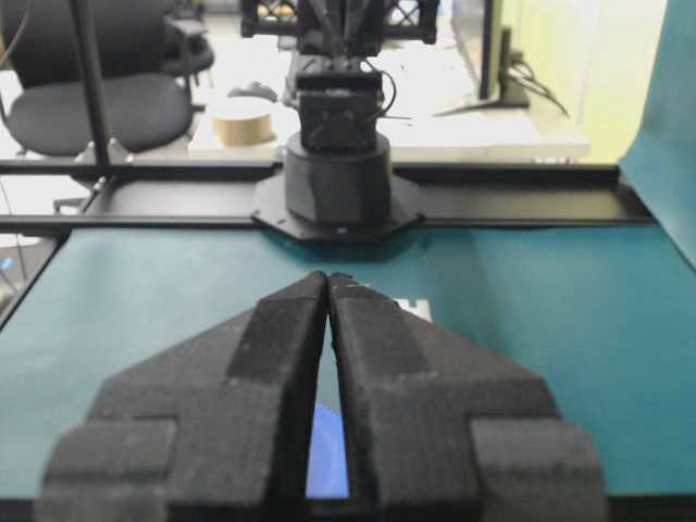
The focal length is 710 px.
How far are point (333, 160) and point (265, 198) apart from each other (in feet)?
0.49

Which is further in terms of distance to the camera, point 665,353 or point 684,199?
point 684,199

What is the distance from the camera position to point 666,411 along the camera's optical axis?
0.56m

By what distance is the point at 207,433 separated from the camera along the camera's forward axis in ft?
0.26

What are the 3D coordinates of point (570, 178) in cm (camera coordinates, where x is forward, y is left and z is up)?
(94.6, -30.3, 12.4)

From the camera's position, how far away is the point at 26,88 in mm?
2195

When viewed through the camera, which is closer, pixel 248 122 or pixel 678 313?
pixel 678 313

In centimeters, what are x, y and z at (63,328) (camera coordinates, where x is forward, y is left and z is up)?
(64.3, 25.5, -5.2)

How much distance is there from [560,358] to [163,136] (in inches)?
61.69

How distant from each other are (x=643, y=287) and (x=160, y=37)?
185.0cm

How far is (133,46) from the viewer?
2124 mm

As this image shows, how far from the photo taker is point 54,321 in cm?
65.3

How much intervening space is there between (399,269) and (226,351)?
64.3 cm

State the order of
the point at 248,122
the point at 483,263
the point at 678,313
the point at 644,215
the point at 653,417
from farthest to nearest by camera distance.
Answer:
the point at 248,122, the point at 644,215, the point at 483,263, the point at 678,313, the point at 653,417

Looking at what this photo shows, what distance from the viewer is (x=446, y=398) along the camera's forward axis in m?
0.09

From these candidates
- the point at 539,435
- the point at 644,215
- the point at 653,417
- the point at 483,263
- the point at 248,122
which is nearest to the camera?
the point at 539,435

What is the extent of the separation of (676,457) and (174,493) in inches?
20.79

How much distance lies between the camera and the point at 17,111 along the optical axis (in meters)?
2.04

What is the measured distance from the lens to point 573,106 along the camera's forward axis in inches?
57.90

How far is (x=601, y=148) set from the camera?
1.41 metres

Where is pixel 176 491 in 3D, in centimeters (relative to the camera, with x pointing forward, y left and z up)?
(7.8, 1.8, -2.4)

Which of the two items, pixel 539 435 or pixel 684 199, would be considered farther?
pixel 684 199

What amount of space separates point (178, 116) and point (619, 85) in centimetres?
121.4
